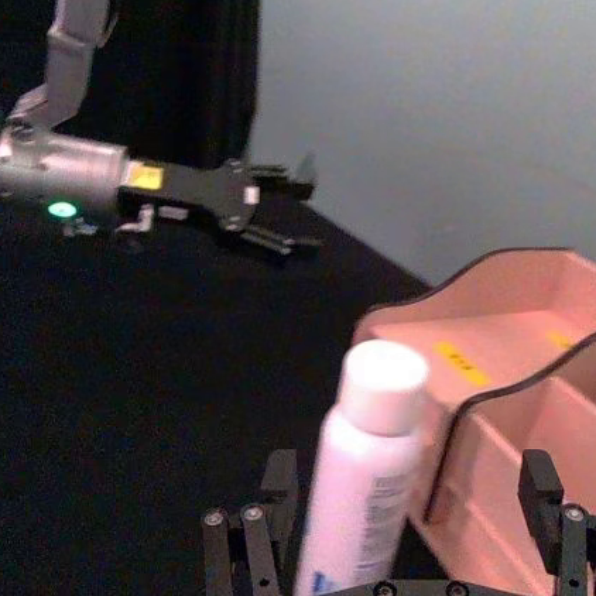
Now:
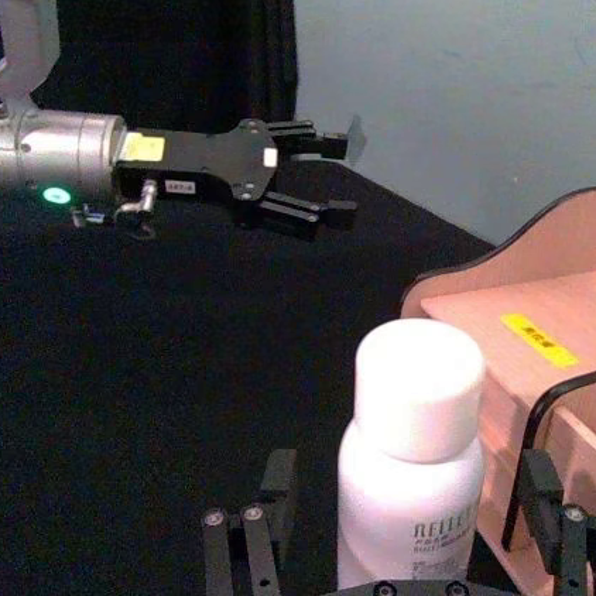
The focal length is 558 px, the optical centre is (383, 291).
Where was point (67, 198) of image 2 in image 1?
[70, 213]
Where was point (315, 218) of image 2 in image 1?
[287, 251]
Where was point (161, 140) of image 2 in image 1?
[159, 171]
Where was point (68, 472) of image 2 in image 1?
[60, 450]
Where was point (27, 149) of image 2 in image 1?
[44, 168]
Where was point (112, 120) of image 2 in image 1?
[120, 150]
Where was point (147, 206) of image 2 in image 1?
[145, 228]
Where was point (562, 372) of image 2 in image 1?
[477, 387]
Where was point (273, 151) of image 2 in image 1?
[254, 190]
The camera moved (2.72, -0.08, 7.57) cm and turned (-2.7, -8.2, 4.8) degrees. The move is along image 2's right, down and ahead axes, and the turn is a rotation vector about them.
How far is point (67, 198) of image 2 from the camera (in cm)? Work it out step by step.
Same point in image 1: (70, 213)
Lens distortion: small
With the camera's turn undone = (70, 213) rotated by (2.7, 8.2, -4.8) degrees = (160, 214)
Disparity in x = 160 - 67 = 93 px
Pixels from centre = 160 - 383 = -223 px
Depth = (focal length * move right - pixels from centre * move ahead) / disparity = (558 * 2.72 - (-223) * 7.57) / 93 = (1517.76 - (-1688.11)) / 93 = 3205.87 / 93 = 34.5 cm
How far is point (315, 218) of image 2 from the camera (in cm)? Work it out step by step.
Same point in image 1: (287, 251)
Lens distortion: small
With the camera's turn undone = (287, 251) rotated by (2.7, 8.2, -4.8) degrees = (363, 230)
Disparity in x = 363 - 315 = 48 px
Pixels from centre = 363 - 383 = -20 px
Depth = (focal length * move right - pixels from centre * move ahead) / disparity = (558 * 2.72 - (-20) * 7.57) / 48 = (1517.76 - (-151.4)) / 48 = 1669.16 / 48 = 34.8 cm
